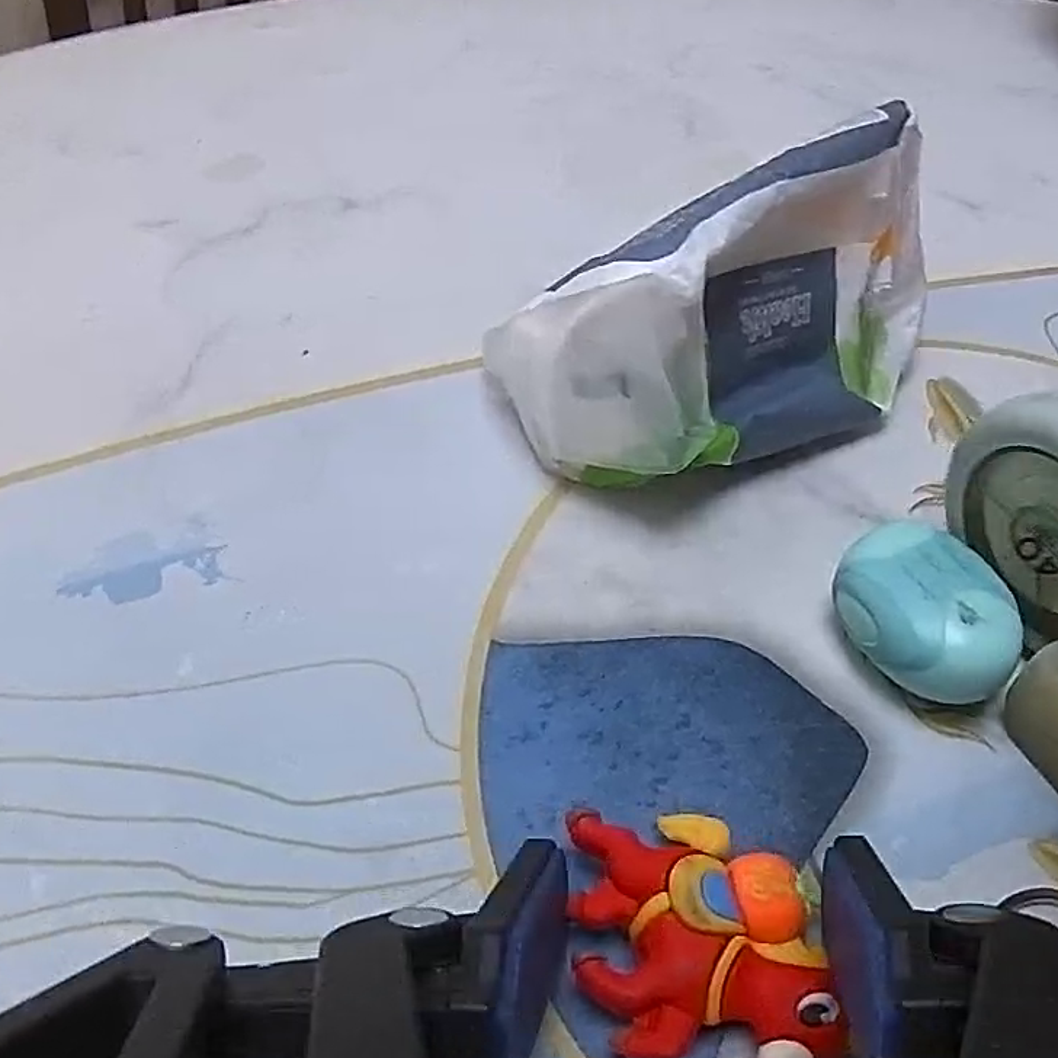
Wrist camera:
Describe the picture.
A gripper's dark jaws are around a red toy animal on a patterned marble-look table, with a crumpled plastic packet, a teal oval case and green rounded objects nearby.
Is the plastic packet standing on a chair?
no
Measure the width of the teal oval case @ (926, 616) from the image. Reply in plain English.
Looks like 1.6 inches.
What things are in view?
red toy, plastic packet, teal oval case, green rounded objects, gripper jaws
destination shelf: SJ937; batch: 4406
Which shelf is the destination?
SJ937
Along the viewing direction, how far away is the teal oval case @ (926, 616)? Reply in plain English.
The camera is 7.7 inches from the teal oval case @ (926, 616).
